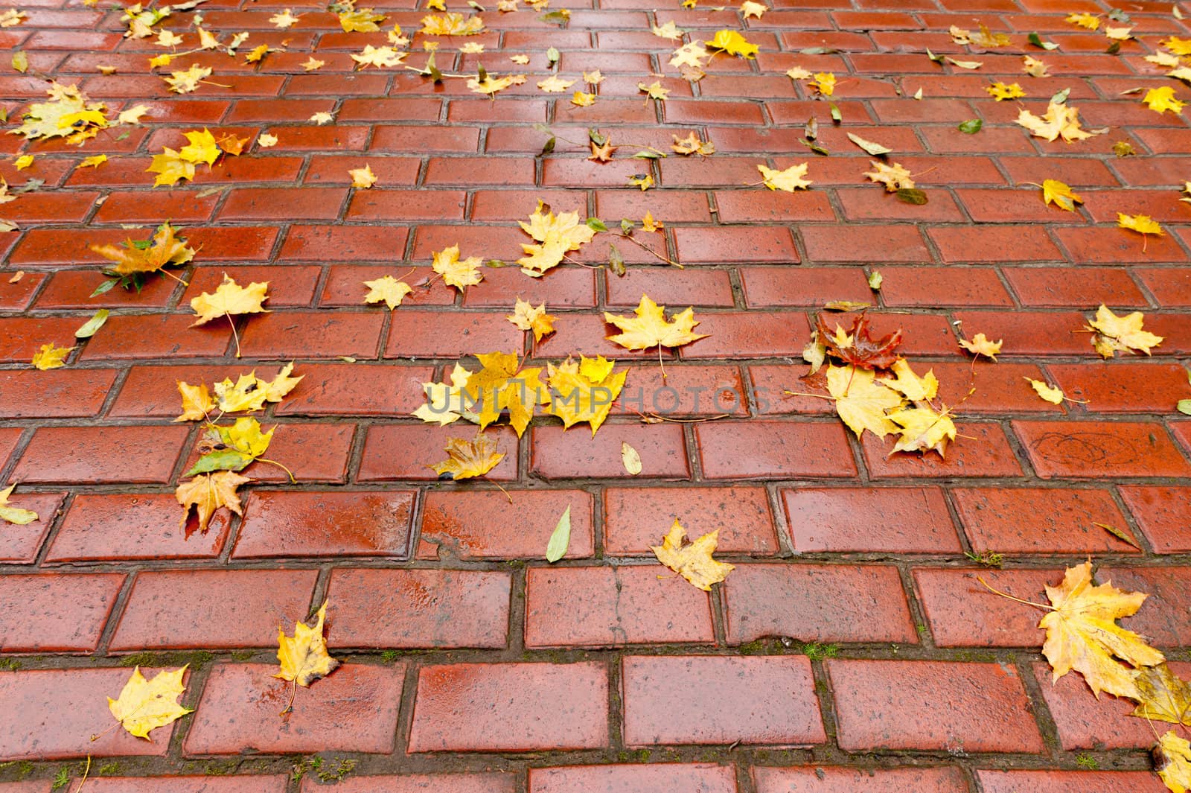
(1) Depth-wise, which is further back, pixel column 1103, row 486 or the red brick seen at column 310, row 717?
A: pixel column 1103, row 486
B: the red brick seen at column 310, row 717
Solution: A
(2) Can you tell how far the yellow maple leaf seen at column 1095, row 634 is from the camera?
A: 76.4 centimetres
B: 53.1 centimetres
Solution: A
(3) Along the viewing direction, how far away is pixel column 1113, row 360?
A: 37.3 centimetres
B: 60.3 centimetres
C: 97.2 centimetres
Solution: C
(4) how far away is pixel column 694, row 385 from the camera in this shot
A: 202.1 centimetres
B: 93.3 centimetres
C: 19.9 centimetres
D: 43.1 centimetres
Solution: B
(5) From where this photo was taken, how far away is pixel column 853, row 390?
A: 54.0 centimetres
B: 92.2 centimetres
Solution: B
